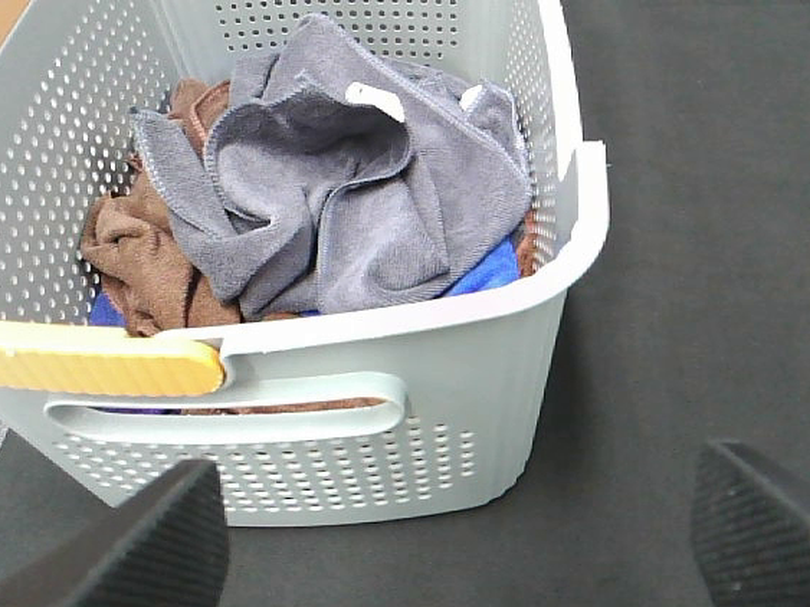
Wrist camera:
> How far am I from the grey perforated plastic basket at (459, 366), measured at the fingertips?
roughly 4.6 inches
